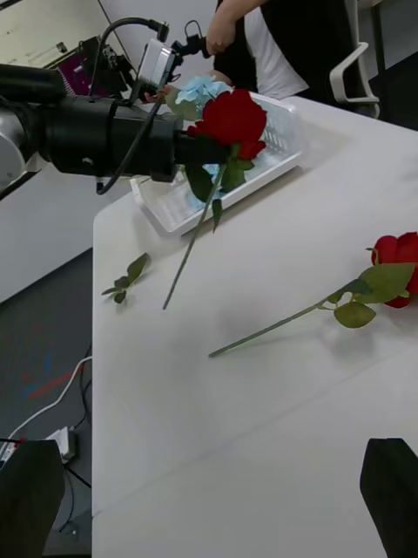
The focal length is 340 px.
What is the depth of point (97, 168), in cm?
38.8
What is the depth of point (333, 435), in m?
0.351
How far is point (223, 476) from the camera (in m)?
0.373
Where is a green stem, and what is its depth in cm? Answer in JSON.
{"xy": [318, 305], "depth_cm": 45.9}
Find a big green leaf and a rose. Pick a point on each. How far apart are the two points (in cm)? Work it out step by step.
Big green leaf: pixel (352, 315), depth ≈ 38.7 cm
Rose: pixel (235, 117), depth ≈ 36.9 cm
Difference in the image plane ≈ 25.4 cm
Depth difference = 38.7 - 36.9 = 1.8 cm
Straight-line distance = √(difference in the image plane² + depth difference²) = √(25.4² + 1.8²) = 25.5 cm
